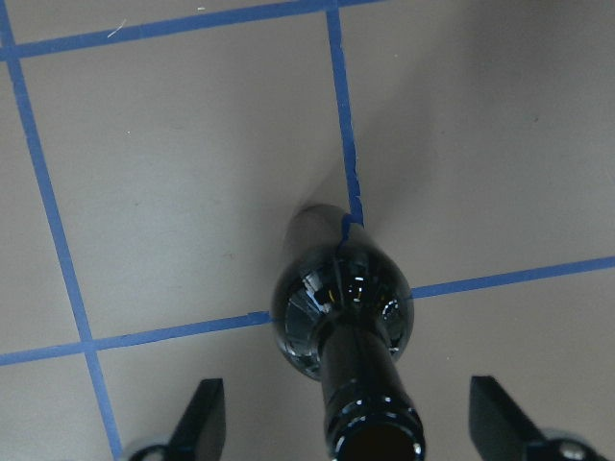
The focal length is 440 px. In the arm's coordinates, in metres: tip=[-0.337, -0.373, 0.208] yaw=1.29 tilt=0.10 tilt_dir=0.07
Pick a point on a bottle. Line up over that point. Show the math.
Bottle: at (342, 311)
Spot straight below the gripper: (344, 391)
Offset right in the picture ~ 0.004 m
Offset up in the picture ~ 0.015 m
Picture right, in the arm's axes = (cos(yaw), sin(yaw)) = (cos(1.29), sin(1.29)) = (0.277, 0.961)
Picture up, in the arm's axes = (-sin(yaw), cos(yaw)) = (-0.961, 0.277)
Move = offset right * picture right + offset up * picture up = 0.004 * (0.277, 0.961) + 0.015 * (-0.961, 0.277) = (-0.013, 0.008) m
New position = tip + move = (-0.337, -0.373) + (-0.013, 0.008) = (-0.350, -0.365) m
Length of the move = sqrt((-0.013)**2 + 0.008**2) = 0.015 m
Lined up before the move (within 0.02 m)? 0.015 < 0.02, so yes
